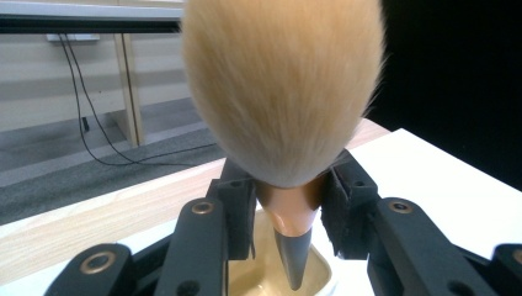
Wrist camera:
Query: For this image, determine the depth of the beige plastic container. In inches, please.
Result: The beige plastic container appears at a camera distance of 10 in.
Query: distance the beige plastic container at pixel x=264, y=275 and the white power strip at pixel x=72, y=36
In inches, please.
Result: A straight line from the beige plastic container at pixel x=264, y=275 to the white power strip at pixel x=72, y=36 would be 46 in long.
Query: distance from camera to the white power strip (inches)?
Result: Measured from the camera, the white power strip is 39 in away.
